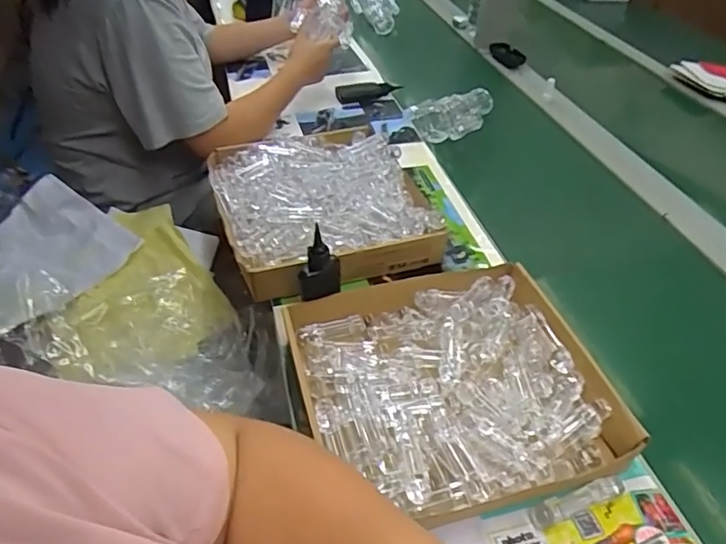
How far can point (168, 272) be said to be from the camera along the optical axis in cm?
91.6

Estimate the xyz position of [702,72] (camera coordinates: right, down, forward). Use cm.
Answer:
(80.2, -47.1, 129.2)

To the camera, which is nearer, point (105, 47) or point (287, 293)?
point (287, 293)

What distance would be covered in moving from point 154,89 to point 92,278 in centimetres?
32.3

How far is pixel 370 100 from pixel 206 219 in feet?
1.395

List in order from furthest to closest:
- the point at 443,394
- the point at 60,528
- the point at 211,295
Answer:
1. the point at 211,295
2. the point at 443,394
3. the point at 60,528

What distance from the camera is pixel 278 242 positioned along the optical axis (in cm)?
75.9

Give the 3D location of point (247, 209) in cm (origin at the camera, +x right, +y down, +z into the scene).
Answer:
(-16.8, -9.1, 79.5)

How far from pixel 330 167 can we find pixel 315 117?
31.3cm

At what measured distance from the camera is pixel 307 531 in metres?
0.312

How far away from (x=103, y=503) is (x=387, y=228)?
1.755ft

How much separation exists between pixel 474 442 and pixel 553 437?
79mm

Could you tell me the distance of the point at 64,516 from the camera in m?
0.233

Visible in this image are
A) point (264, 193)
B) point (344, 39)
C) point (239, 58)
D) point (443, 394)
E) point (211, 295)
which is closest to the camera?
point (443, 394)

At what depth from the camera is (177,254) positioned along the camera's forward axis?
36.89 inches

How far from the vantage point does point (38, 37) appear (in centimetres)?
88.2

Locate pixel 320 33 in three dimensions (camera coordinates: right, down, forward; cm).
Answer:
(-9.1, -51.0, 117.0)

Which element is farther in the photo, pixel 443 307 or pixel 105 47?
pixel 105 47

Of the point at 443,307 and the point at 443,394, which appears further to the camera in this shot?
the point at 443,307

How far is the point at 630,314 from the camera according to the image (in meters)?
0.952

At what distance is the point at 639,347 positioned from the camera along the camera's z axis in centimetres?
95.8

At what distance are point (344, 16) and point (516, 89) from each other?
1.380 ft

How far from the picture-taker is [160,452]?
309mm
